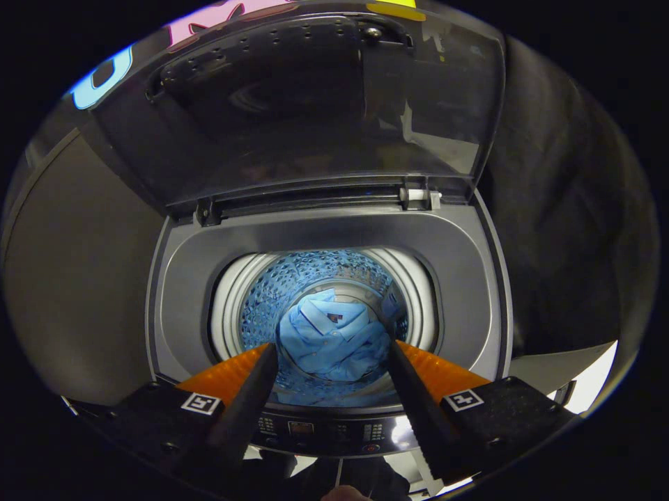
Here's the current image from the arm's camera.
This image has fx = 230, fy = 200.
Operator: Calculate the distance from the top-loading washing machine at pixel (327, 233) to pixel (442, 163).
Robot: Approximately 12.8 centimetres.
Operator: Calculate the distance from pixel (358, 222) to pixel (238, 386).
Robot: Approximately 16.7 centimetres.
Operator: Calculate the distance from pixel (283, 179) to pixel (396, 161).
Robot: Approximately 9.6 centimetres.
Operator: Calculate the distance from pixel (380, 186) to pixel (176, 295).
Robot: Approximately 24.3 centimetres.
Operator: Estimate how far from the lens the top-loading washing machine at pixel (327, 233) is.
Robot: Approximately 21.4 centimetres.
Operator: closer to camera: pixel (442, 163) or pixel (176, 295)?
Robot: Pixel (442, 163).
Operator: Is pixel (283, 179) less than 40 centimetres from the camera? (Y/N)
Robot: Y.
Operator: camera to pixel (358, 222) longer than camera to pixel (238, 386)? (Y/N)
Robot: Y.
